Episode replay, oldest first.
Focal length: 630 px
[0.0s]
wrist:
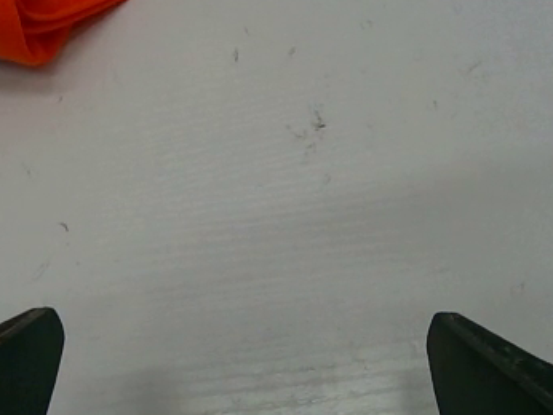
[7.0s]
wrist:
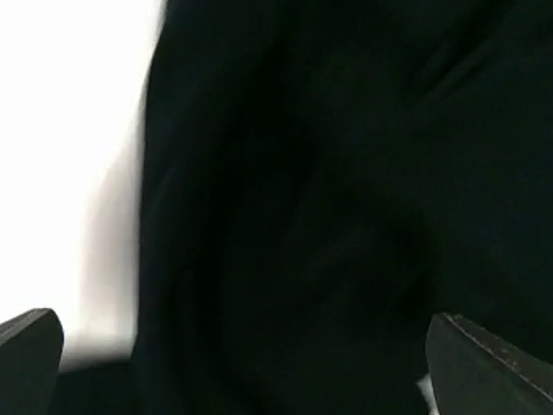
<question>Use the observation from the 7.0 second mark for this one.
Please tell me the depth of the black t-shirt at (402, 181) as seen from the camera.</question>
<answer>Roughly 25.4 centimeters.</answer>
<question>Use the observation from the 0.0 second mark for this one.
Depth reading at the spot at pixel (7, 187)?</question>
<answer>Roughly 22.2 centimeters.</answer>
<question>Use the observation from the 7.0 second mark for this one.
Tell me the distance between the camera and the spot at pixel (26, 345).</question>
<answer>Roughly 13.0 centimeters.</answer>
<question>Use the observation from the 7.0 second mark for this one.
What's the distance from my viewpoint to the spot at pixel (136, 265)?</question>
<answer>Roughly 24.7 centimeters.</answer>
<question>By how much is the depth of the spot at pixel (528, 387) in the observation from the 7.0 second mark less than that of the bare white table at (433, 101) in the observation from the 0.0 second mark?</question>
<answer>12.7 centimeters.</answer>
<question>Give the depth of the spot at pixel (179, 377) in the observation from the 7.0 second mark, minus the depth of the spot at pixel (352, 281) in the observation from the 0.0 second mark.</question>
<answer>5.2 centimeters.</answer>
